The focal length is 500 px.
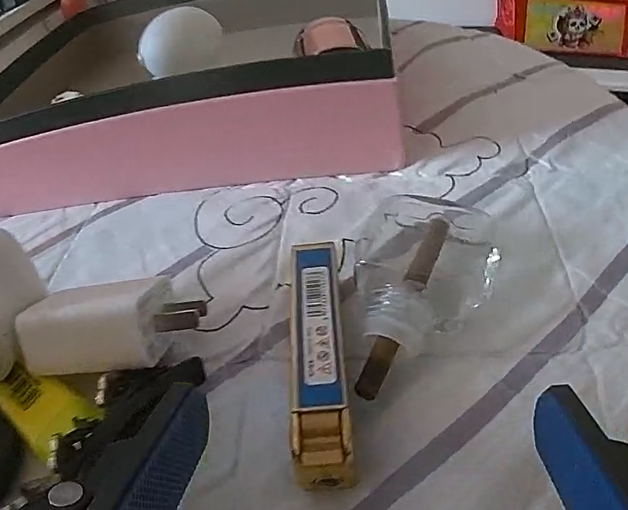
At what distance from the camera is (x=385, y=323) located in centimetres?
14.6

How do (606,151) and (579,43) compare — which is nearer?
(606,151)

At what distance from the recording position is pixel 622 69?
36.80 inches

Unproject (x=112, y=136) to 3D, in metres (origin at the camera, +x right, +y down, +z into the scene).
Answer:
(-0.097, -0.056, 0.222)

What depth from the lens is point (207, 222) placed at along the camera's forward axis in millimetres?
218

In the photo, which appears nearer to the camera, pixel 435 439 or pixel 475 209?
pixel 435 439

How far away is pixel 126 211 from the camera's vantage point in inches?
9.37

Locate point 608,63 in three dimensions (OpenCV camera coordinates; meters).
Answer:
(0.668, -0.449, 0.957)

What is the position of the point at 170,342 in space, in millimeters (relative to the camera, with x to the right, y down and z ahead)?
(-50, 30, 169)

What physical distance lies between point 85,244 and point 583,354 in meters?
0.21

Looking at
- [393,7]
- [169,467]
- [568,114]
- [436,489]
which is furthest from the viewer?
[393,7]

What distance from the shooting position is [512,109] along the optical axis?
0.25 meters

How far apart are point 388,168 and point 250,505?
0.512 feet

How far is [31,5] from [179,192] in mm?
1088

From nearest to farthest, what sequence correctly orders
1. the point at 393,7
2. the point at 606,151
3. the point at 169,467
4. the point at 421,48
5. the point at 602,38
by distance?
the point at 169,467
the point at 606,151
the point at 421,48
the point at 602,38
the point at 393,7

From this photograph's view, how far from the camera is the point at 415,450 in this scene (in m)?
0.13

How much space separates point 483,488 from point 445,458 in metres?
0.01

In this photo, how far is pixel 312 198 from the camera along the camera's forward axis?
21.8cm

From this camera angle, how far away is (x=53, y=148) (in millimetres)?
227

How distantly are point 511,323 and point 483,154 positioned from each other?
0.327 ft

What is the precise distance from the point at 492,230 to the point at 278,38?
0.27m

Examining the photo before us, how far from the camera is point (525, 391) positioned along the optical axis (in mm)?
133

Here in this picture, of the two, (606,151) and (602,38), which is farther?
(602,38)
